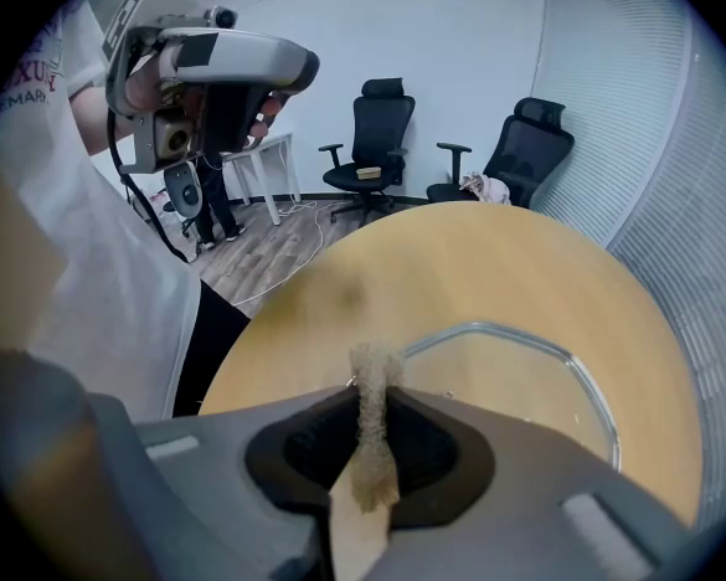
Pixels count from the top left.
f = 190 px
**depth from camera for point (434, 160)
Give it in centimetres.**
144.1 centimetres

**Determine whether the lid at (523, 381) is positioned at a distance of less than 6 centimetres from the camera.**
no

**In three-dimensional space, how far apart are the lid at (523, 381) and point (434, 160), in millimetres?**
1896 millimetres

